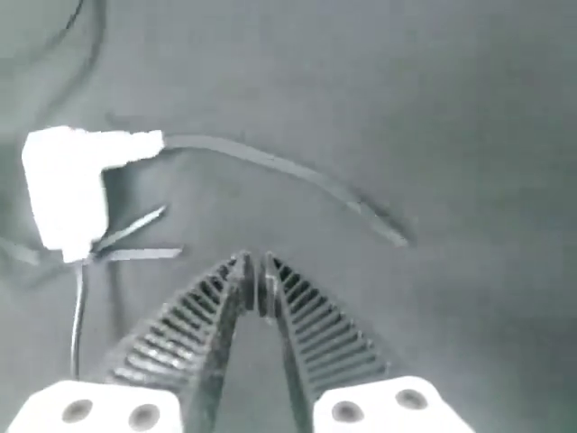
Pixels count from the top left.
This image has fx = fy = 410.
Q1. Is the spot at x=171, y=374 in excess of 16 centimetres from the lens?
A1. no

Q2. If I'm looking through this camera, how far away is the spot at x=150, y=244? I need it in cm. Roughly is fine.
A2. about 20 centimetres

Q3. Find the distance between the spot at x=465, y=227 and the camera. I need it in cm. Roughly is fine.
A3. about 17 centimetres

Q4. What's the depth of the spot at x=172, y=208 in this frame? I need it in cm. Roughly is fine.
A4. about 20 centimetres

